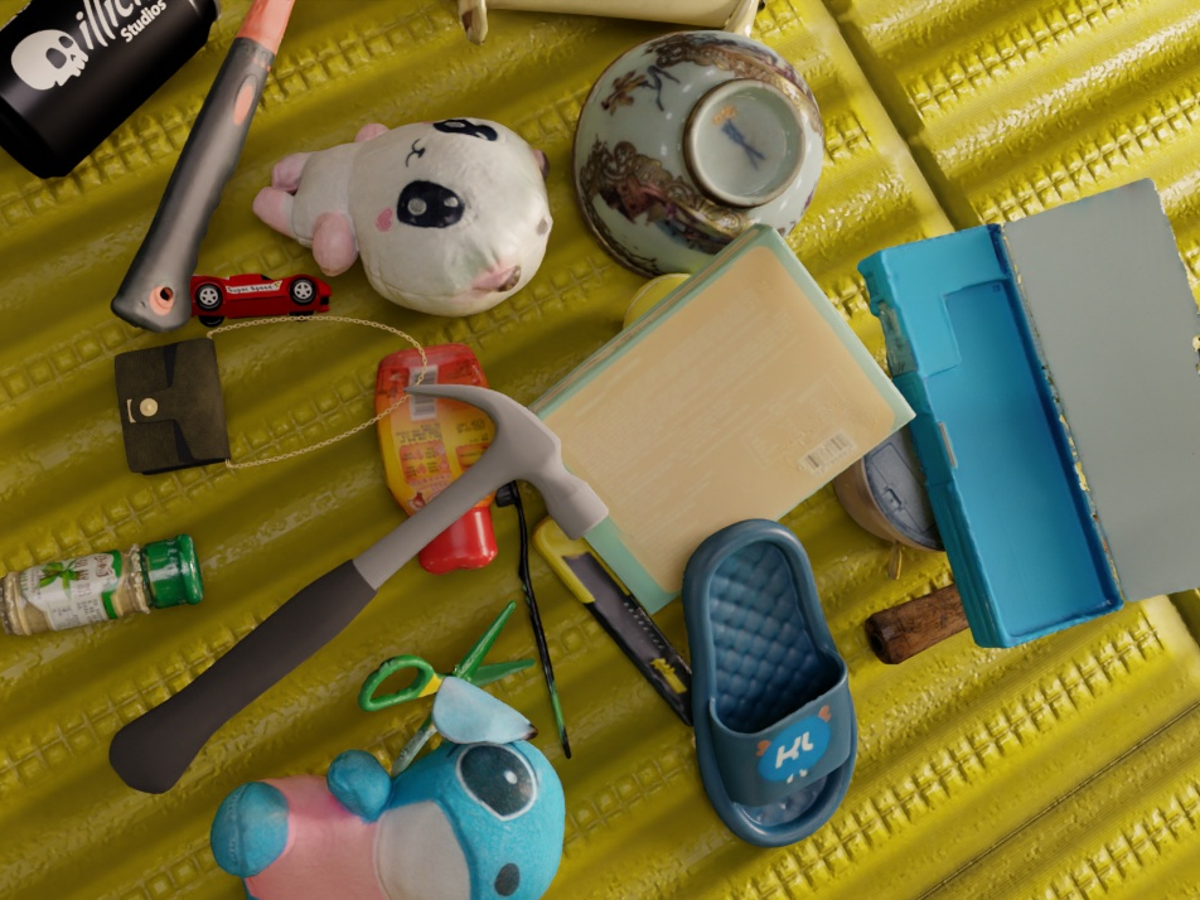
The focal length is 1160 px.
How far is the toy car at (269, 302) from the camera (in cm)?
69.2
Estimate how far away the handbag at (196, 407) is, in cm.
67.2
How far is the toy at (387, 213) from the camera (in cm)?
68.8
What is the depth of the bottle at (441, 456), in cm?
69.2
